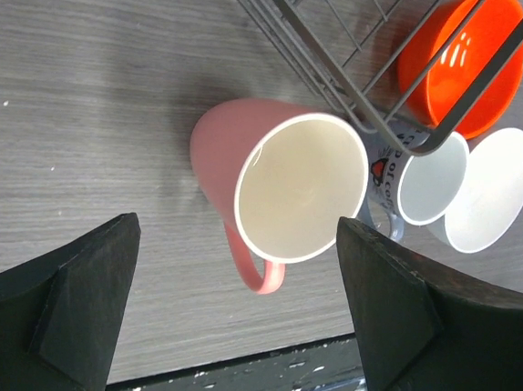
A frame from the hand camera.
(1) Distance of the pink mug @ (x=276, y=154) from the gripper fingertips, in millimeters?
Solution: 136 mm.
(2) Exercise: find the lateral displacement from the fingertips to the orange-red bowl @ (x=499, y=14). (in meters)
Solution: Right 0.201 m.
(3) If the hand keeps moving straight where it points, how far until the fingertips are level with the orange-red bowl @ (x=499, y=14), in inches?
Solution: 8.1 in.
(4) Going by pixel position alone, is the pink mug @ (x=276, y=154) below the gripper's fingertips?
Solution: No.
